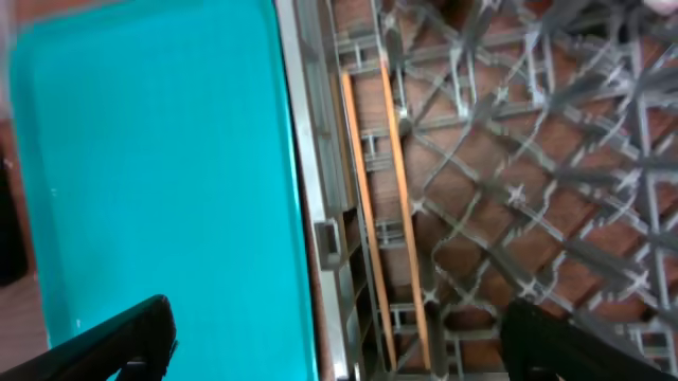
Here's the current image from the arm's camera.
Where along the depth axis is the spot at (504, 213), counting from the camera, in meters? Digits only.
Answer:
0.267
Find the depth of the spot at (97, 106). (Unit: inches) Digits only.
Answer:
13.7
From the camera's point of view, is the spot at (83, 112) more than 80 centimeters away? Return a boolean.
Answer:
false
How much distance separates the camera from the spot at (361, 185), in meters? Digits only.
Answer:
0.272
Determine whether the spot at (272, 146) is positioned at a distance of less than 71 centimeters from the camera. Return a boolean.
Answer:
true
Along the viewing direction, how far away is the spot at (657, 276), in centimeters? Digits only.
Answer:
24.0
